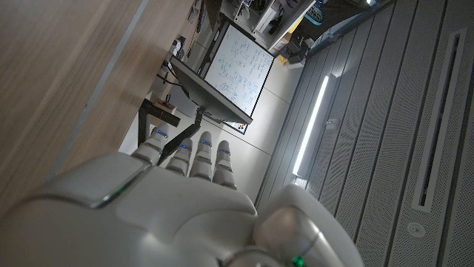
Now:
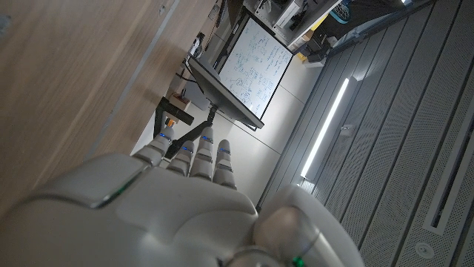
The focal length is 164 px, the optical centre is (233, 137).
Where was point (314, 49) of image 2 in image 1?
[293, 51]
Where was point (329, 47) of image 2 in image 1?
[307, 48]
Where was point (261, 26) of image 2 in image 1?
[241, 32]
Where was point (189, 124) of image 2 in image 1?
[177, 126]
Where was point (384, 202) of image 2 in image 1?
[373, 189]
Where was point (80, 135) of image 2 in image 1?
[47, 130]
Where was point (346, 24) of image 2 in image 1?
[320, 26]
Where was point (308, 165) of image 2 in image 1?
[299, 162]
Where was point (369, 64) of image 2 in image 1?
[345, 61]
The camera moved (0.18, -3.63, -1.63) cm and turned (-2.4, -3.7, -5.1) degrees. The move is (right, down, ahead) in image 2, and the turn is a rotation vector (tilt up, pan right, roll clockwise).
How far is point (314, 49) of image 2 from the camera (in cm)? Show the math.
Same point in image 1: (293, 51)
Lens distortion: small, but non-square pixels can throw off triangulation
Estimated depth ~ 232.0 cm
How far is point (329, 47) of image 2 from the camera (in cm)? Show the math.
Same point in image 1: (307, 48)
Lens distortion: small, but non-square pixels can throw off triangulation
Estimated depth ~ 239.7 cm
